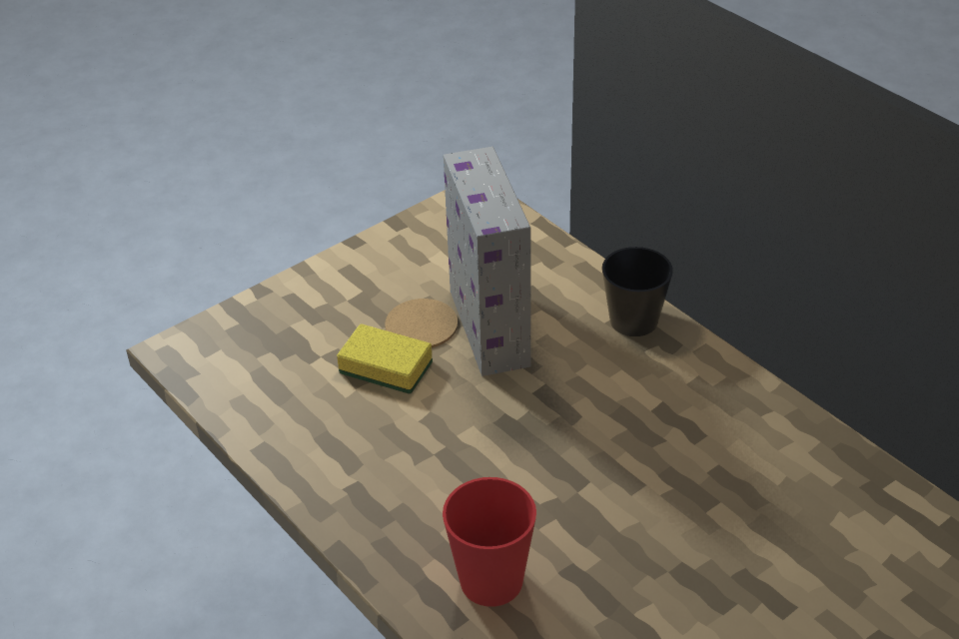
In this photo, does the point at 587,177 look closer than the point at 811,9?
Yes

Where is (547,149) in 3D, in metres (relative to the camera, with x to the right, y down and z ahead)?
(0.154, -0.383, 3.105)

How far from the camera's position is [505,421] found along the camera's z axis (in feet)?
4.96

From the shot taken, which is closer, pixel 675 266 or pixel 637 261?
pixel 637 261

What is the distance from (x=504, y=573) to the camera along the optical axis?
128.6 cm

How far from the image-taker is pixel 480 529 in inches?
53.02

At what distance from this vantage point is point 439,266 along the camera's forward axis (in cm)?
171.6

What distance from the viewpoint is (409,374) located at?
1.53m

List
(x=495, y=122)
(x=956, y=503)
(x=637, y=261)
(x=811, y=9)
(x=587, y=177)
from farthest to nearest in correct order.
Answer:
(x=811, y=9), (x=495, y=122), (x=587, y=177), (x=637, y=261), (x=956, y=503)

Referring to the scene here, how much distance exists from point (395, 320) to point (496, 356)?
0.496 ft

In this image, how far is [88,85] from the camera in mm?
3357

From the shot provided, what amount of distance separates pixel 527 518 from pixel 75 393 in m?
1.48

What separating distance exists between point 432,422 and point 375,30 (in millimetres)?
2190

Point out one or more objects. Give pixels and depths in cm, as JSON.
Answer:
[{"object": "box", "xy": [488, 260], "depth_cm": 145.7}, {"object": "cup", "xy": [489, 524], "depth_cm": 134.5}]

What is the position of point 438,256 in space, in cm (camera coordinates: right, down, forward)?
(-5.2, -7.9, 173.1)

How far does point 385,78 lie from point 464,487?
2181 mm

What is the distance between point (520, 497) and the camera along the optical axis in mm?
1308

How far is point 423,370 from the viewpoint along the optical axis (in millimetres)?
1563
